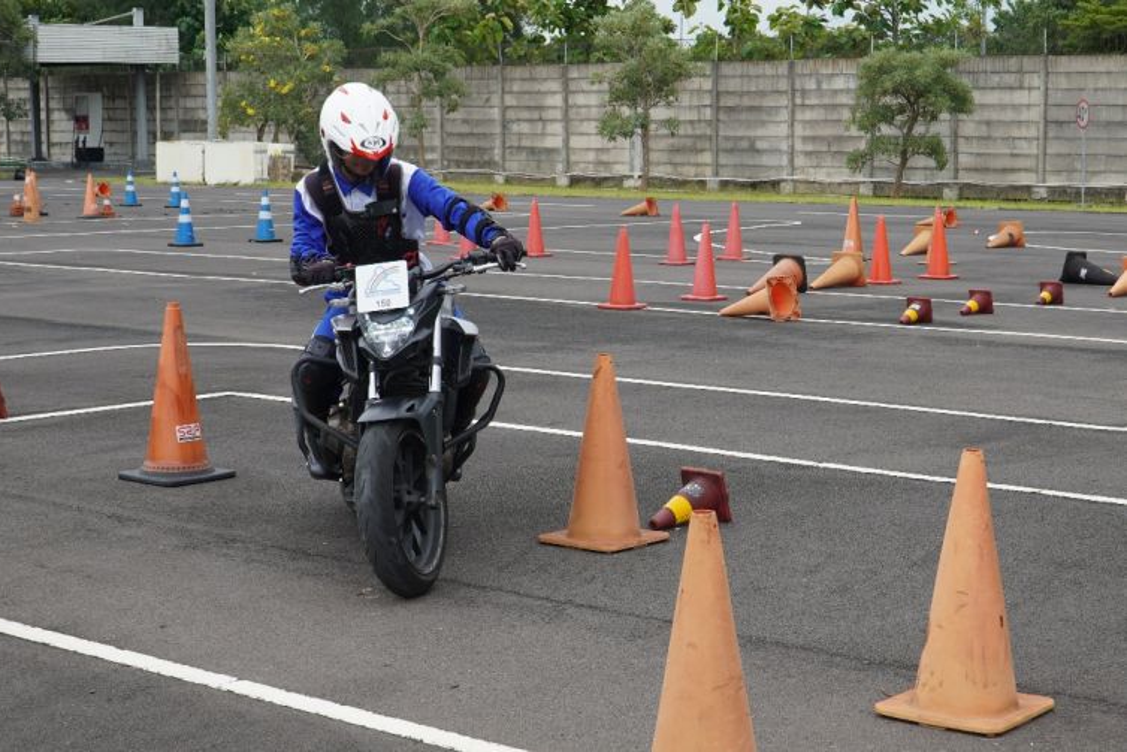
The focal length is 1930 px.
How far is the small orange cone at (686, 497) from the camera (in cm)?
842.2
